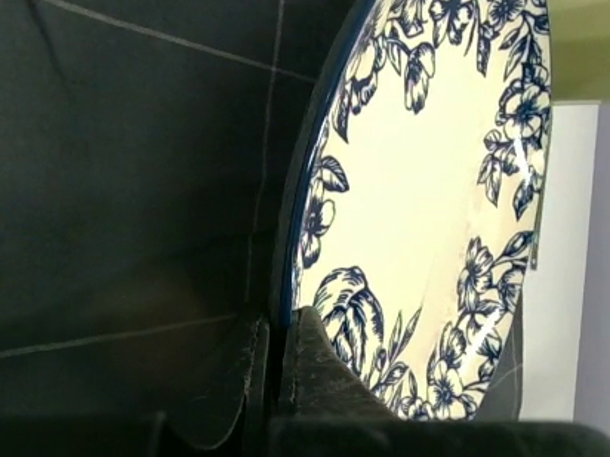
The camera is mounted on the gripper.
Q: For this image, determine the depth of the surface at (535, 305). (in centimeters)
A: Maybe 53.5 centimeters.
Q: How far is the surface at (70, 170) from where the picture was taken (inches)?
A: Roughly 5.8 inches.
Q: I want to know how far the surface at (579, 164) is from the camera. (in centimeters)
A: It's about 67.2 centimeters away.
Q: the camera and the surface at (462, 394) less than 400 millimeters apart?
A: yes
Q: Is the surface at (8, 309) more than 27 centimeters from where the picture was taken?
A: no
